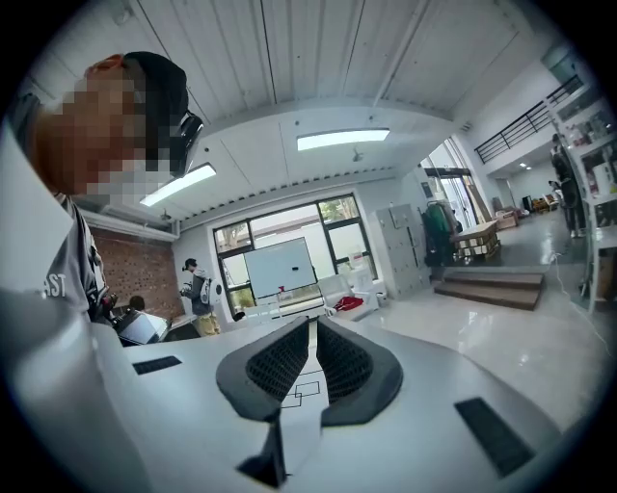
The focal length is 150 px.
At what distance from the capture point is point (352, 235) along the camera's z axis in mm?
3180

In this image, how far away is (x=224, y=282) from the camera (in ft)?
9.227

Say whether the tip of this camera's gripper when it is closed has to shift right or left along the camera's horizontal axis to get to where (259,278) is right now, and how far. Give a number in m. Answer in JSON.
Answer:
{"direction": "left", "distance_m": 0.875}

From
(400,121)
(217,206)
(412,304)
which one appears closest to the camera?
(400,121)

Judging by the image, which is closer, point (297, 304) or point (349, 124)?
point (349, 124)

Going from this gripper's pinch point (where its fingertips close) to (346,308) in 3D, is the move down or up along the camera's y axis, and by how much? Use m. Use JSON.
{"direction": "down", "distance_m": 0.756}

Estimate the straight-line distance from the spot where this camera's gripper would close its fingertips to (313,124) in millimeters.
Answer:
2061

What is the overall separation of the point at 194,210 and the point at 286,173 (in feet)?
6.737

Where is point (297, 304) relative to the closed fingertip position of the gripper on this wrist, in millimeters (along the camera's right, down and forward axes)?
(-239, 1090, 2541)

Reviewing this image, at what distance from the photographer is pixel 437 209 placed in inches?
98.85

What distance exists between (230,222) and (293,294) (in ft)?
6.734

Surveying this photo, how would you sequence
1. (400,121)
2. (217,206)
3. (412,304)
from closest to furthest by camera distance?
(400,121) < (412,304) < (217,206)

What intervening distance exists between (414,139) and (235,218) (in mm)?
3837

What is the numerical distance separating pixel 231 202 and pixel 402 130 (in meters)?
3.404

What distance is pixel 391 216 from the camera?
100.49 inches

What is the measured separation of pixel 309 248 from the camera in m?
3.095

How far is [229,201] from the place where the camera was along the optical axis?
2710 millimetres

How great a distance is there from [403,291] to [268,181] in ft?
10.542

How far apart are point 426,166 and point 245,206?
5.045 meters

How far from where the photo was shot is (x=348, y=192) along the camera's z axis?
3.133m

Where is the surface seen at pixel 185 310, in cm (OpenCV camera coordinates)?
(-285.7, 151.0, 256.6)

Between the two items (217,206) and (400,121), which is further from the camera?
(217,206)

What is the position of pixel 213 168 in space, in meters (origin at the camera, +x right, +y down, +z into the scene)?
(-1.082, -0.850, 1.347)

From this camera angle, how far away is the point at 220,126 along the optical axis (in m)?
1.066

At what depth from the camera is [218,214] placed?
2.722 m

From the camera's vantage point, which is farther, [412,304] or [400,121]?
[412,304]

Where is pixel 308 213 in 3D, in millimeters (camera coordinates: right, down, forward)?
(-52, -701, 3188)
